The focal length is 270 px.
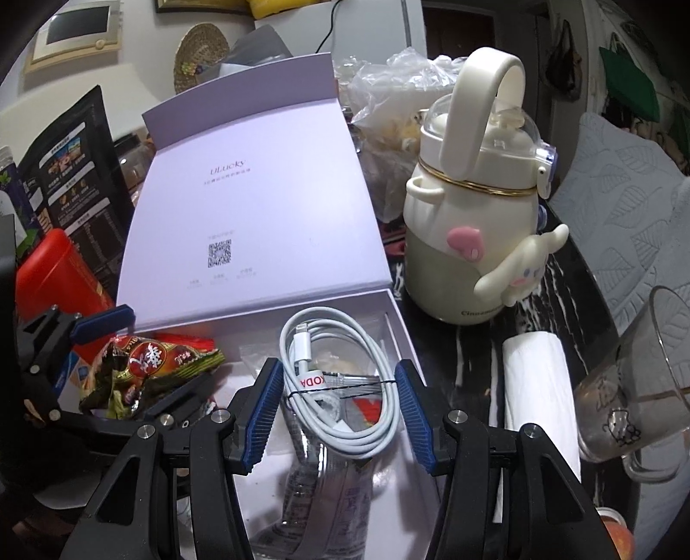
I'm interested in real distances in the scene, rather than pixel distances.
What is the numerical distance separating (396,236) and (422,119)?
0.149m

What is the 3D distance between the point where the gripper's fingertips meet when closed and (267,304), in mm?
63

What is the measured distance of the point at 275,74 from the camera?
198mm

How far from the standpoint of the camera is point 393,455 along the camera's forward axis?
13.9 centimetres

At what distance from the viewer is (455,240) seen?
0.135 meters

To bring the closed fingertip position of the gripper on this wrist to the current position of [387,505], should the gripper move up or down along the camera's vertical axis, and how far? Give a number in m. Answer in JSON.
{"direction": "down", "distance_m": 0.088}

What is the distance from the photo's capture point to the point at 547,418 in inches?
4.46

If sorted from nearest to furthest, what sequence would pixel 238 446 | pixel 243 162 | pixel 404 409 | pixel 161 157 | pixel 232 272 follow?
1. pixel 238 446
2. pixel 404 409
3. pixel 232 272
4. pixel 243 162
5. pixel 161 157

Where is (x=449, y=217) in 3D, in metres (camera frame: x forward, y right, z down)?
(0.134, 0.061, -0.042)

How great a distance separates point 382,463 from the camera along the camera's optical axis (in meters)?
0.137

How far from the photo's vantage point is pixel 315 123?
0.212 metres

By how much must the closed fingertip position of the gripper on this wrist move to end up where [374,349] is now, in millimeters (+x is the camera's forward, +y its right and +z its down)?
(2, 17, -8)

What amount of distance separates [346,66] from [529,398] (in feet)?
1.911

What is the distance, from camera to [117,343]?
0.105m

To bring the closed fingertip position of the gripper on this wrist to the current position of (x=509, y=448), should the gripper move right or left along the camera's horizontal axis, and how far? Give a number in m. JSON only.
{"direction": "right", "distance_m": 0.052}

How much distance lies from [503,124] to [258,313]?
18.2 centimetres

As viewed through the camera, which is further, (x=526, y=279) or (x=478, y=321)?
(x=478, y=321)

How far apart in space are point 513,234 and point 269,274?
150 mm

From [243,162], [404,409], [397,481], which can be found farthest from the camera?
[243,162]

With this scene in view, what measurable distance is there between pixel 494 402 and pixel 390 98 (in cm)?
26.0

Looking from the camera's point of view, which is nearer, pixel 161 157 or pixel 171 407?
pixel 171 407

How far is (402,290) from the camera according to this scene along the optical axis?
231 millimetres

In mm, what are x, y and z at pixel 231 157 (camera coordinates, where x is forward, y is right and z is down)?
(206, -98, -125)

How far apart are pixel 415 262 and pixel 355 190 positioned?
6.7 cm

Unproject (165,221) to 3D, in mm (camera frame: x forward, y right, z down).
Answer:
(189, -151, -63)

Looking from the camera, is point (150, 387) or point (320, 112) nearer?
point (150, 387)

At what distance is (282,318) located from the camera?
0.167m
